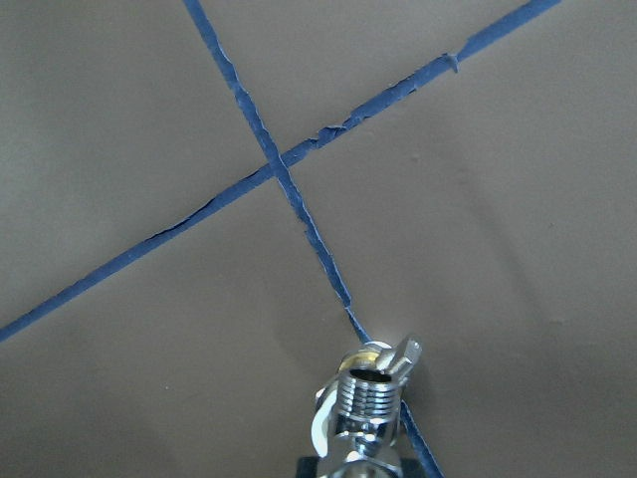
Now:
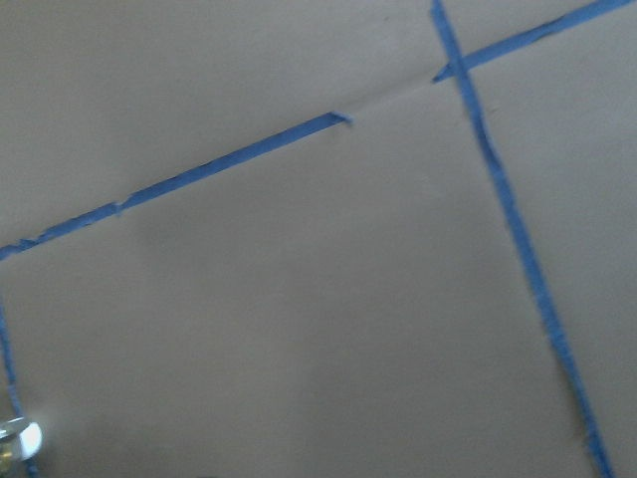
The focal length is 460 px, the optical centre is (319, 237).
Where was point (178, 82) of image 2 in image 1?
out of view
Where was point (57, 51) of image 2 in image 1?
out of view
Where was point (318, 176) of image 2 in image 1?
out of view
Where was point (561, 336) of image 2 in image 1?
out of view
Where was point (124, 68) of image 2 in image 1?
out of view
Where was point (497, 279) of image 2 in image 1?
out of view
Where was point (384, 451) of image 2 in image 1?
out of view
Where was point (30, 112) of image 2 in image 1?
out of view
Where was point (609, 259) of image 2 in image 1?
out of view
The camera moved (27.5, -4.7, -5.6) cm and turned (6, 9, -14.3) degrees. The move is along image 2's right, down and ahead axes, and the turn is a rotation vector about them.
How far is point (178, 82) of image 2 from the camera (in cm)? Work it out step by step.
In image 1: out of view, so can't triangulate
Depth ≈ 34.8 cm
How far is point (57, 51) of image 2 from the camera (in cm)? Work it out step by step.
In image 1: out of view, so can't triangulate
Depth ≈ 36.4 cm
